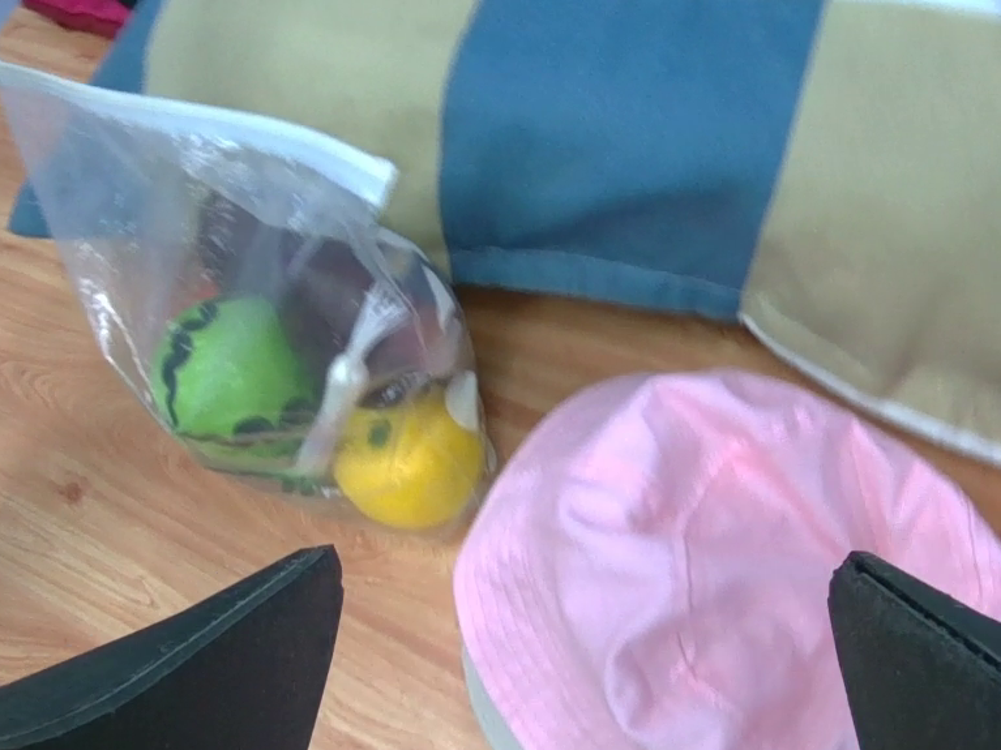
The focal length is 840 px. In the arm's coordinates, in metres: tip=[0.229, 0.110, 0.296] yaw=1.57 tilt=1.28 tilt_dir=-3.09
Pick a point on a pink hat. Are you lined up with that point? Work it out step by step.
Pink hat: at (721, 588)
Spot straight below the gripper: (657, 690)
Error right in the image ≈ 0.024 m
Error up in the image ≈ 0.034 m
Image right, in the arm's axes = (cos(yaw), sin(yaw)) = (cos(1.57), sin(1.57)) = (0.001, 1.000)
Image up, in the arm's axes = (-sin(yaw), cos(yaw)) = (-1.000, 0.001)
Move = error right × image right + error up × image up = 0.024 × (0.001, 1.000) + 0.034 × (-1.000, 0.001) = (-0.034, 0.024) m
New position = tip + move = (0.229, 0.110) + (-0.034, 0.024) = (0.195, 0.134) m
Length of the move = √((-0.034)² + 0.024²) = 0.042 m
Lined up (within 0.02 m)? 0.042 ≥ 0.02, so no
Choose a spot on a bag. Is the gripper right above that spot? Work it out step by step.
Bag: at (131, 215)
Spot straight below the gripper: (657, 690)
Error right in the image ≈ -0.225 m
Error up in the image ≈ 0.206 m
Image right, in the arm's axes = (cos(yaw), sin(yaw)) = (cos(1.57), sin(1.57)) = (0.001, 1.000)
Image up, in the arm's axes = (-sin(yaw), cos(yaw)) = (-1.000, 0.001)
Move = error right × image right + error up × image up = -0.225 × (0.001, 1.000) + 0.206 × (-1.000, 0.001) = (-0.206, -0.225) m
New position = tip + move = (0.229, 0.110) + (-0.206, -0.225) = (0.023, -0.115) m
Length of the move = √((-0.206)² + (-0.225)²) = 0.305 m
Lined up (within 0.02 m)? 0.305 ≥ 0.02, so no
